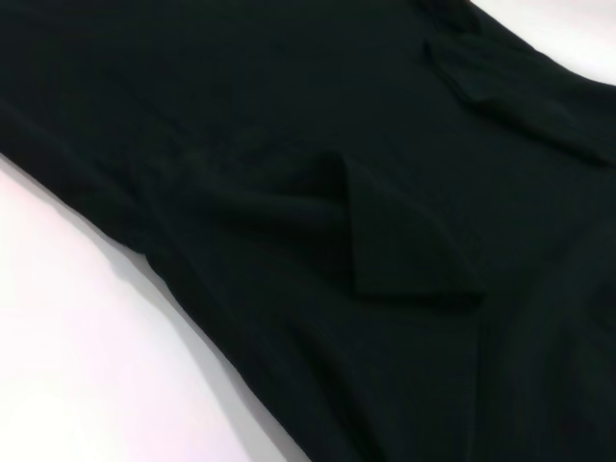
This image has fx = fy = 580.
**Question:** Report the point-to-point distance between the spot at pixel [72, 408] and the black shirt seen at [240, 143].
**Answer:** 19.4 cm.

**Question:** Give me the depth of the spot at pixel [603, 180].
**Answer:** 40.9 cm.

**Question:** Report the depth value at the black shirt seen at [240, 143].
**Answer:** 36.6 cm.

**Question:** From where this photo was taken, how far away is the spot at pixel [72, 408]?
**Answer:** 22.4 cm.

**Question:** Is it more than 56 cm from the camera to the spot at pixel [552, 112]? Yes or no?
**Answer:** No.

